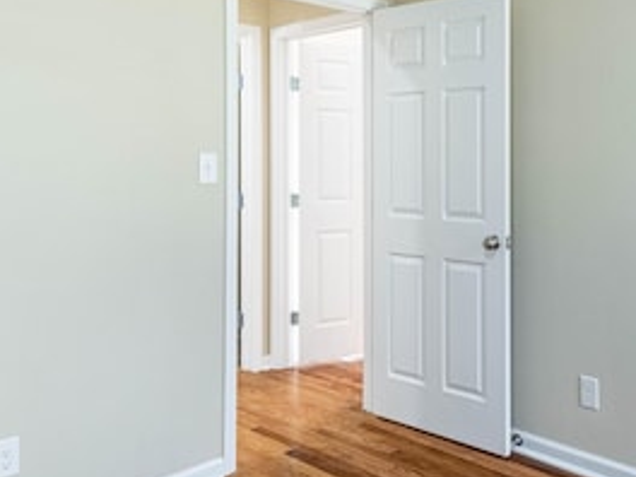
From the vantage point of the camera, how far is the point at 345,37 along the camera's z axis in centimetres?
449

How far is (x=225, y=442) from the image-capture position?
309 cm

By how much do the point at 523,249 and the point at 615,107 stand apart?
754mm

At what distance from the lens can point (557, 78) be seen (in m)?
2.81

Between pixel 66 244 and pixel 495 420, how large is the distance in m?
1.86

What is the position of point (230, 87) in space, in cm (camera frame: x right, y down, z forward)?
(-34, -63, 295)

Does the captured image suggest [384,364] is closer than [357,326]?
Yes

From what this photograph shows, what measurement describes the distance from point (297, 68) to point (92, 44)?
1.85 meters

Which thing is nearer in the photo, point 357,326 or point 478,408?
point 478,408

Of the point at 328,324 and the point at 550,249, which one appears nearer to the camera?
the point at 550,249

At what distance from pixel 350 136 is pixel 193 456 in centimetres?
223

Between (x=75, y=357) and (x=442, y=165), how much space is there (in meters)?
1.64

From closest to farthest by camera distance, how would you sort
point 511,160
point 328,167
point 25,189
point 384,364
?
point 25,189
point 511,160
point 384,364
point 328,167

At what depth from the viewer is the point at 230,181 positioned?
9.78 feet

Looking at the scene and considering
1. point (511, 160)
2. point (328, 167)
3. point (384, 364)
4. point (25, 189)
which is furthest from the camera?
point (328, 167)

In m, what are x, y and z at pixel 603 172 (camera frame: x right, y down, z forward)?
(1.16, -0.26, 2.68)

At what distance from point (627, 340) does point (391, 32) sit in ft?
5.83

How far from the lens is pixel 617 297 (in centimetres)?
269

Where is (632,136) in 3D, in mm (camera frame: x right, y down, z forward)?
(1232, -397, 2563)

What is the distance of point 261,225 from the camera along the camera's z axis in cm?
447

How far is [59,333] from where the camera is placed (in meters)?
2.65

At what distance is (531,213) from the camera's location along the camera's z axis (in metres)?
2.98

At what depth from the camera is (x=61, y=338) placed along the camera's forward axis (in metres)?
2.66
